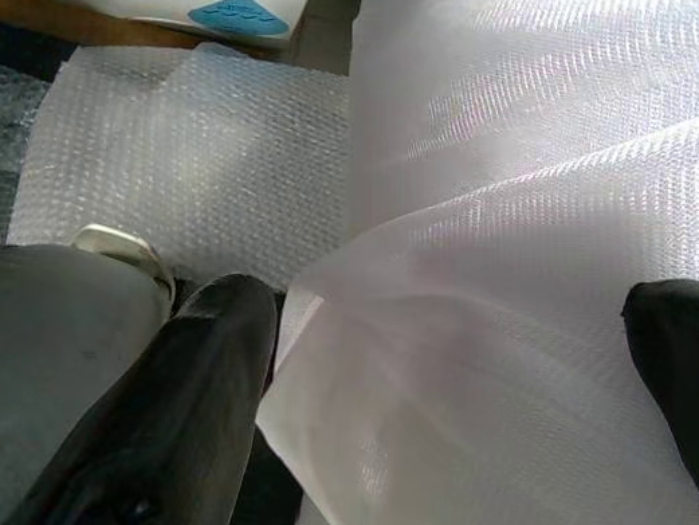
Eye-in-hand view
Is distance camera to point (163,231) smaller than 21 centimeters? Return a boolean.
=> false
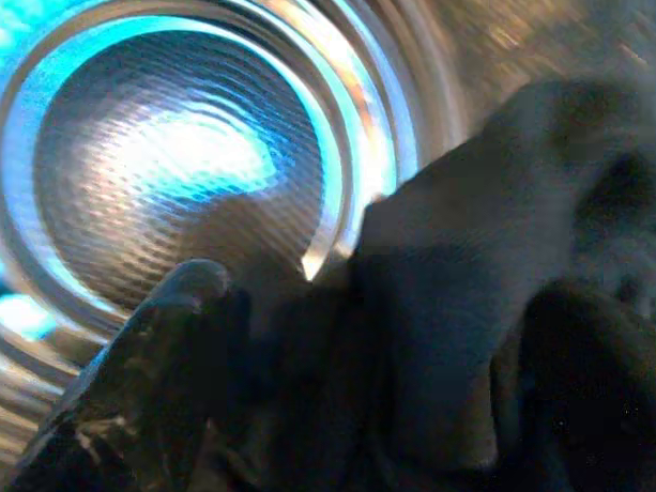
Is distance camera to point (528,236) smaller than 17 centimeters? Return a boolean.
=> true
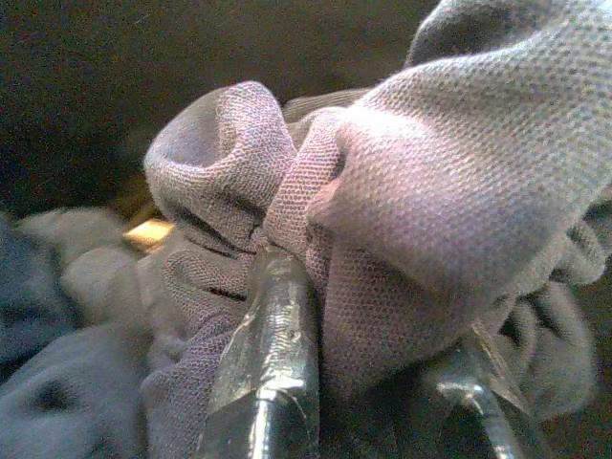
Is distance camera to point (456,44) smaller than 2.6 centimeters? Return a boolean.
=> false
